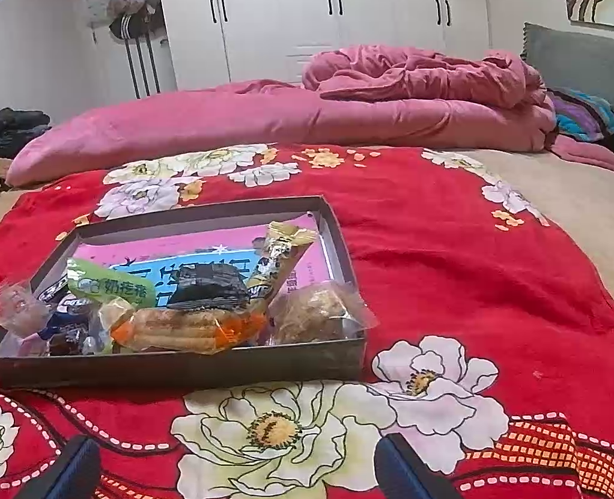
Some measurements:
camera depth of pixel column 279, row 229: 29 cm
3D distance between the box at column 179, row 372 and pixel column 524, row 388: 23 cm
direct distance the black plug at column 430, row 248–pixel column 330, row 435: Not found
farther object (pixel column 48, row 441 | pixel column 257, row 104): Pixel column 257, row 104
